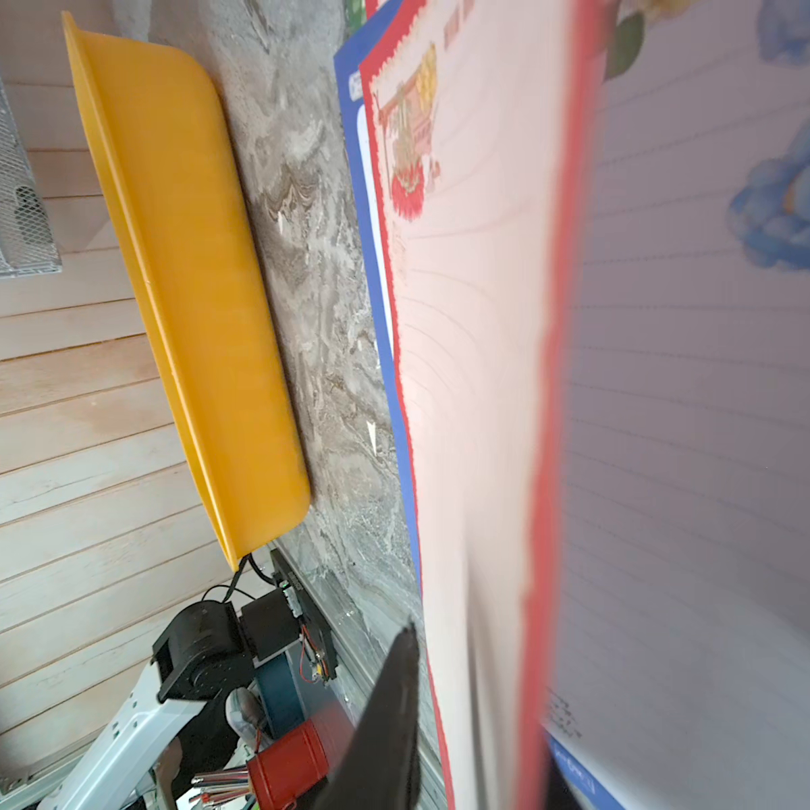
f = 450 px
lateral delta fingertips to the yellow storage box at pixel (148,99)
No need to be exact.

7 inches left.

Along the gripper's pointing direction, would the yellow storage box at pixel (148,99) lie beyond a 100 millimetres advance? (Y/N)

Y.

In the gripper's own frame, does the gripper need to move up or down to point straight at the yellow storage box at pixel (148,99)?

Up.

